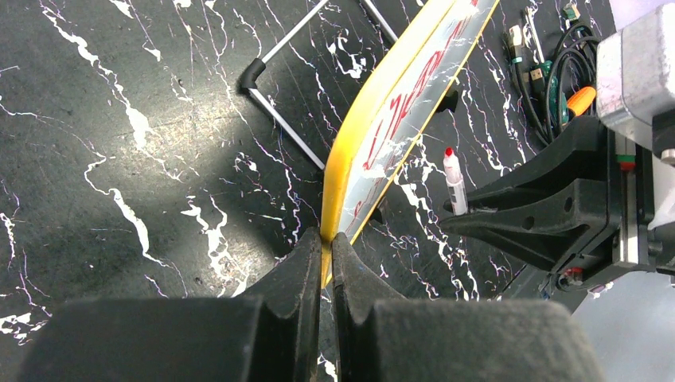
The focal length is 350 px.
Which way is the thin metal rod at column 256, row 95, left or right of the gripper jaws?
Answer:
left
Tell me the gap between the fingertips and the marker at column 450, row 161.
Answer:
9.4 centimeters
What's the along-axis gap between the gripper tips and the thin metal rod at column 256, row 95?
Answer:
15.4 centimeters
